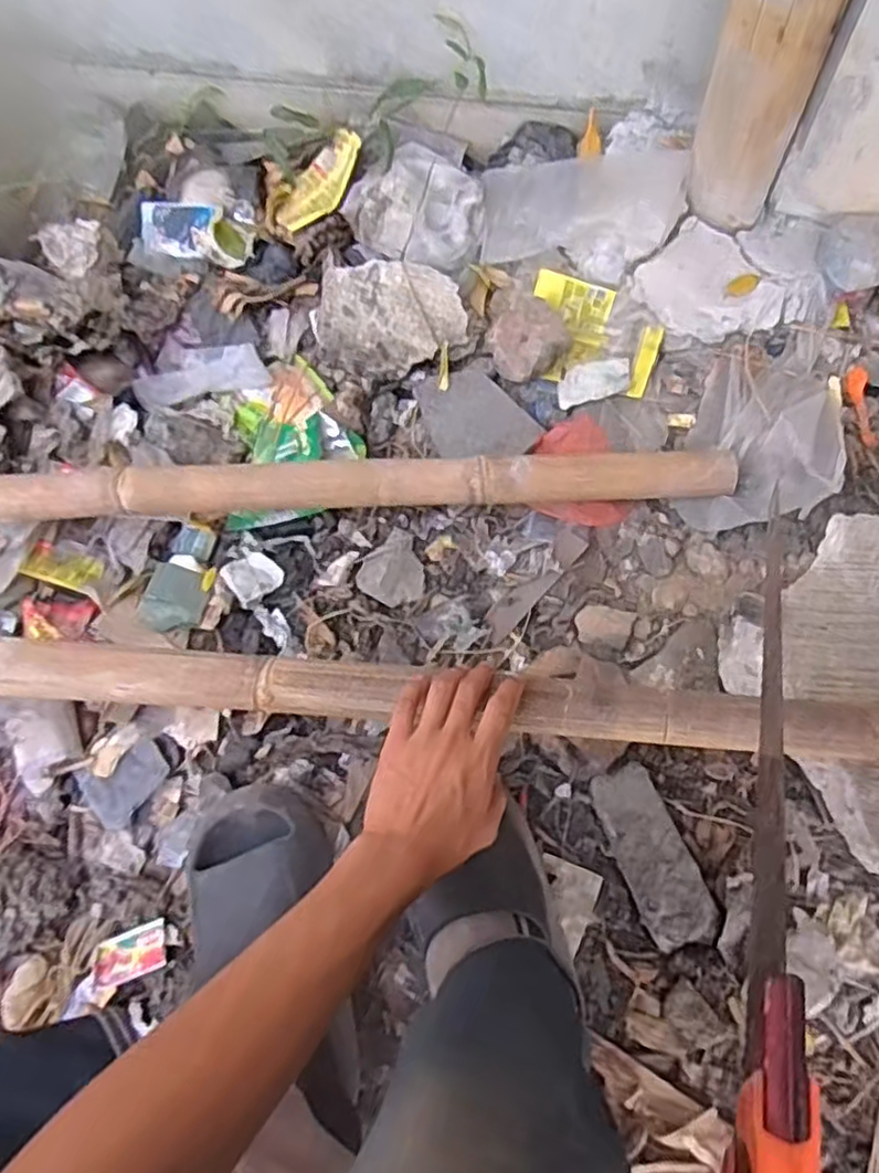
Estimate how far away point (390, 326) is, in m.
0.788
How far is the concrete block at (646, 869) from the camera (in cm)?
66.6
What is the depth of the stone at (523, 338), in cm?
81.5
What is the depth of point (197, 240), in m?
0.830
